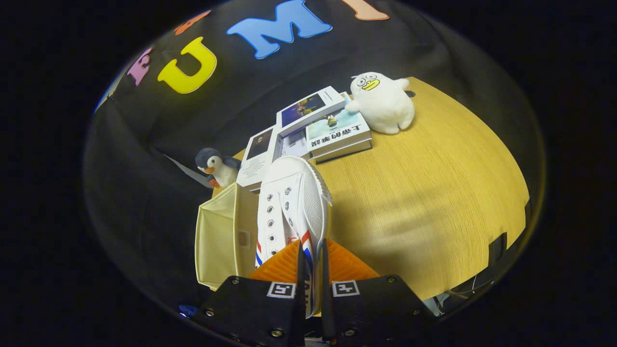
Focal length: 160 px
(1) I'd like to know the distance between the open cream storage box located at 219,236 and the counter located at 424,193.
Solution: 54.5 cm.
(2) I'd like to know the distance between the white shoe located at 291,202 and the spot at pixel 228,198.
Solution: 26.9 cm.
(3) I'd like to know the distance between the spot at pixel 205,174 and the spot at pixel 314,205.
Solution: 127.7 cm.
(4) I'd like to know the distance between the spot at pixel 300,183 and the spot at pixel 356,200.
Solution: 22.7 cm.
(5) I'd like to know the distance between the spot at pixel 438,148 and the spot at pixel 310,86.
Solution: 59.6 cm.
